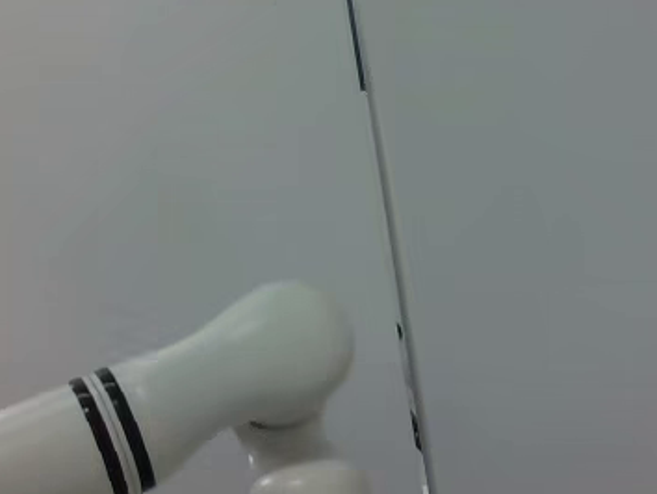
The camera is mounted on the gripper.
Q: Depth reading at the point at <201, 147>? Reply in plain English.
A: As far as I can tell, the point at <201, 147> is 85.7 centimeters from the camera.
Q: How far does the point at <238, 106> lie from the point of view of this shot? Reply in plain English.
A: The point at <238, 106> sits 85.6 centimeters from the camera.
Q: For this image, determine the depth of the point at <548, 316>. Reply in plain English.
A: From the lens, the point at <548, 316> is about 80.2 centimeters away.
Q: is the point at <385, 312> further away than 56 centimeters from cam
True or false?
A: True.
Q: Can you tell how far the point at <28, 229> is from the camera? Reply in plain English.
A: The distance from the camera to the point at <28, 229> comes out to 86.8 centimeters.
Q: In this picture, how far from the camera is the point at <353, 407>? Reply in plain English.
A: The point at <353, 407> sits 82.5 centimeters from the camera.
